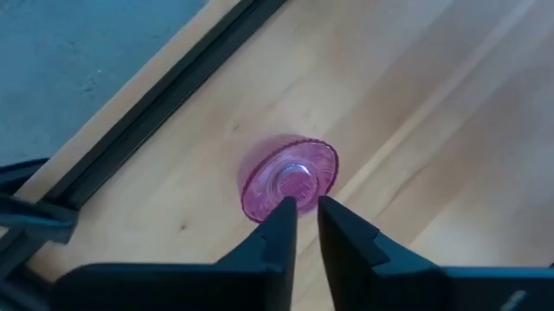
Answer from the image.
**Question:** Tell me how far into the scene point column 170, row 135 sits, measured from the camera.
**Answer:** 21.4 cm

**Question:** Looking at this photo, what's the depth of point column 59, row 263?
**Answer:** 21.2 cm

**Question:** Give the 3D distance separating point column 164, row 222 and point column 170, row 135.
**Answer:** 7.0 cm

